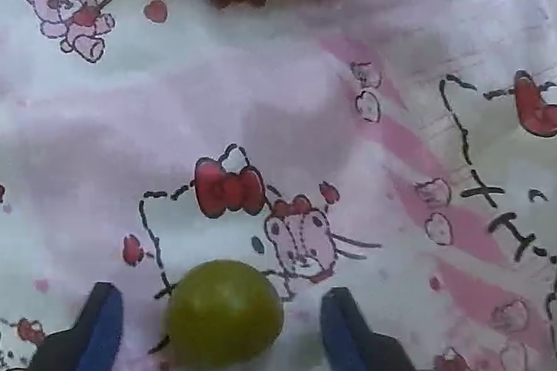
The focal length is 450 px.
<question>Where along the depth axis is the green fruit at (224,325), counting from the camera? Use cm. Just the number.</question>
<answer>10.8</answer>
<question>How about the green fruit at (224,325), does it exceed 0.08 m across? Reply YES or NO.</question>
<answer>NO</answer>
